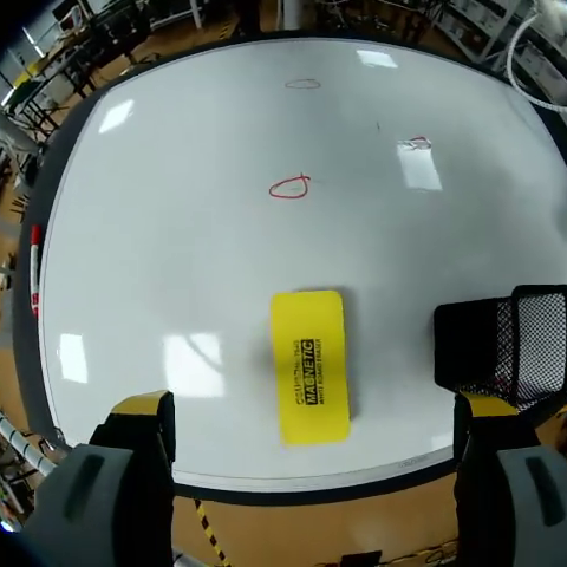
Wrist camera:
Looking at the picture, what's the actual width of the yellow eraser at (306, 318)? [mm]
Close to 47mm.

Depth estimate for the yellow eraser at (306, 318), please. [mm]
Close to 166mm.

